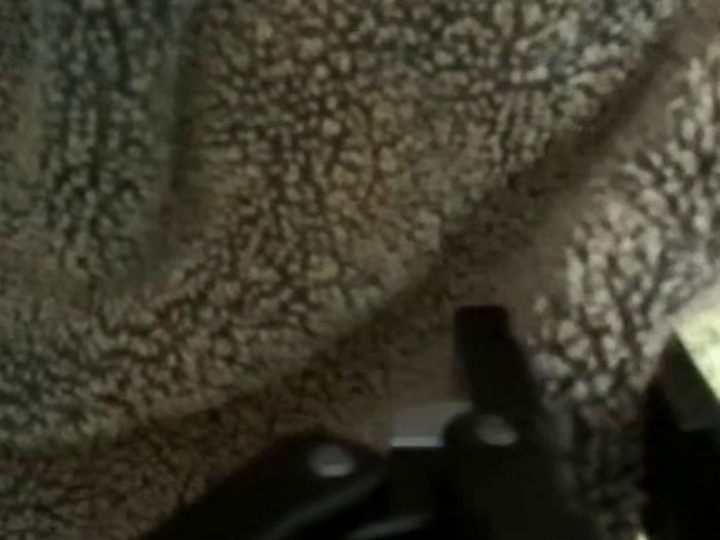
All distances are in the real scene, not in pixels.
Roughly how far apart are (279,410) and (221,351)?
15mm

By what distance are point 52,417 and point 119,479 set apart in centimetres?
1.6

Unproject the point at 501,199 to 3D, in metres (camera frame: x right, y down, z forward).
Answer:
(0.020, -0.010, 0.164)

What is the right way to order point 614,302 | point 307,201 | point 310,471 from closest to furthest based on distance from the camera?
point 310,471, point 614,302, point 307,201

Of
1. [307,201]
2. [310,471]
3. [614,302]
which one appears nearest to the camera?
[310,471]

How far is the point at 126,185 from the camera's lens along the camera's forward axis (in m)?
0.166

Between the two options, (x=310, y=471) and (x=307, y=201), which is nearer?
(x=310, y=471)

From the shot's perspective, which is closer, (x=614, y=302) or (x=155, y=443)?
(x=614, y=302)

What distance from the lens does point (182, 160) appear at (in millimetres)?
165

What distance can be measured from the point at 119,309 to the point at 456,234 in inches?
2.05

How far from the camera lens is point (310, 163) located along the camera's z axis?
16.5 centimetres

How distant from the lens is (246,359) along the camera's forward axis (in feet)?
0.569

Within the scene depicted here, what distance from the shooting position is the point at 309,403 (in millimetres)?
180

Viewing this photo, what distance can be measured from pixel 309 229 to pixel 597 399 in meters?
0.049

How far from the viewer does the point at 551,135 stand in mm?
160

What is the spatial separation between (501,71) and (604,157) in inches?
0.74

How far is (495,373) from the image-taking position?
14.5 centimetres

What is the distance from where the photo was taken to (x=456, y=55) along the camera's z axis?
0.521ft

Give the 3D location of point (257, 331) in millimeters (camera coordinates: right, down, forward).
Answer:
(-15, 9, 172)

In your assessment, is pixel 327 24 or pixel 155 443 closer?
pixel 327 24

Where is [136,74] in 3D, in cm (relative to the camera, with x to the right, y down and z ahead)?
(-3.0, -2.7, 15.7)

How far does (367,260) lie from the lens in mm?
170

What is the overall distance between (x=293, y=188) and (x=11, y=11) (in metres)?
0.046
